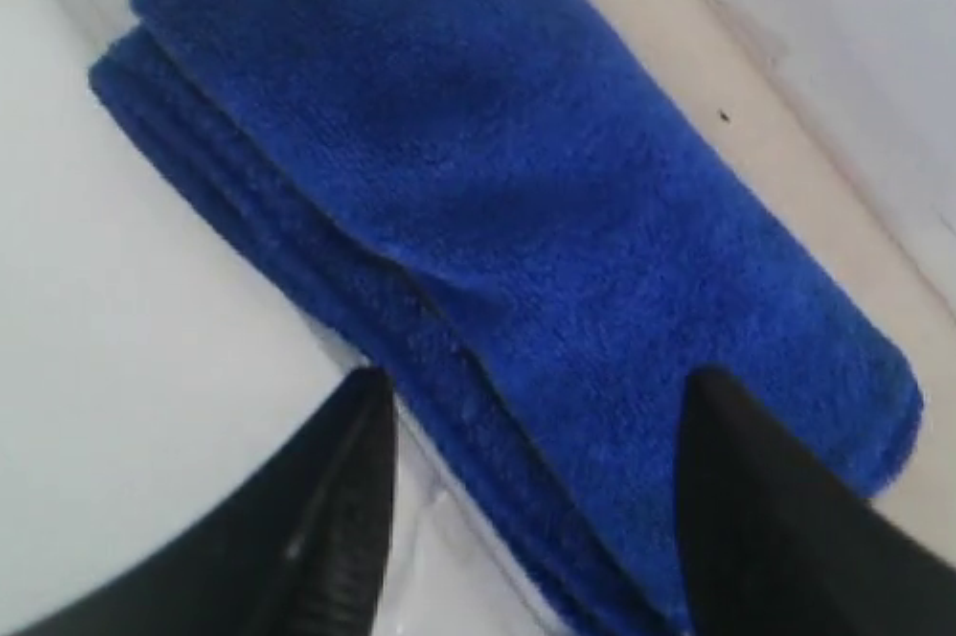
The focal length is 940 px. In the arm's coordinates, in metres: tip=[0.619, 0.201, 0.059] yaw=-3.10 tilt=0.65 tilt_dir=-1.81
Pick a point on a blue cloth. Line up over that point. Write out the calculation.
Blue cloth: at (364, 73)
Spot straight below the gripper: (485, 435)
Gap right in the picture: about -0.025 m
Gap up in the picture: about 0.057 m
Picture right, in the arm's axes = (cos(yaw), sin(yaw)) = (cos(-3.10), sin(-3.10)) = (-0.999, -0.042)
Picture up, in the arm's axes = (-sin(yaw), cos(yaw)) = (0.042, -0.999)
Move = gap right * picture right + gap up * picture up = -0.025 * (-0.999, -0.042) + 0.057 * (0.042, -0.999) = (0.027, -0.056) m
Target = tip + move = (0.619, 0.201) + (0.027, -0.056) = (0.646, 0.145) m
Distance to move = sqrt(0.027^2 + (-0.056)^2) = 0.062 m
Lined up to begin with (within 0.02 m)? 0.062 >= 0.02, so no
